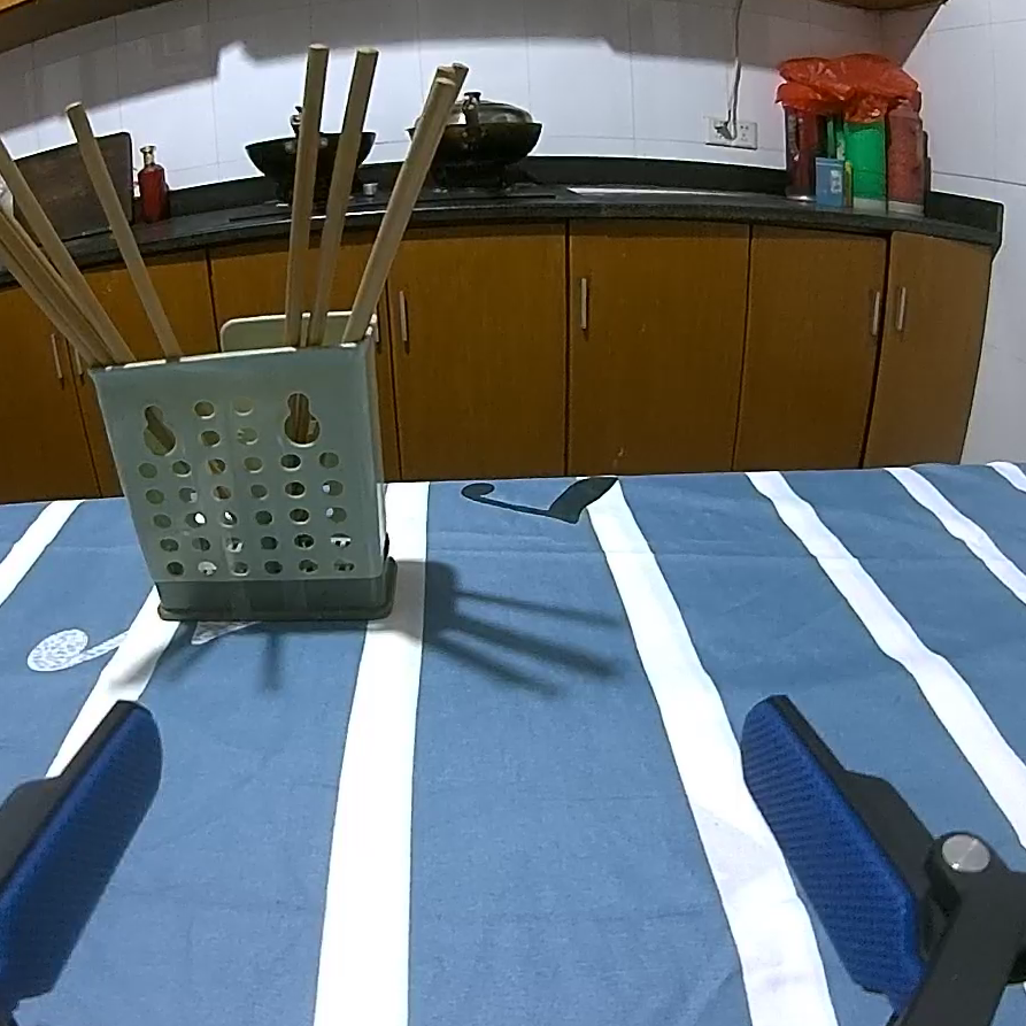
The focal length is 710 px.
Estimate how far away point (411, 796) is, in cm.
25.1
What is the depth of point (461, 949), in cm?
19.1
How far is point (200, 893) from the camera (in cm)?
21.0
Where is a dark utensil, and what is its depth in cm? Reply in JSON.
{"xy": [275, 154], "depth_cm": 143.7}
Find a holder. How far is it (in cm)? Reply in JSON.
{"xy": [249, 450], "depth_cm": 31.1}
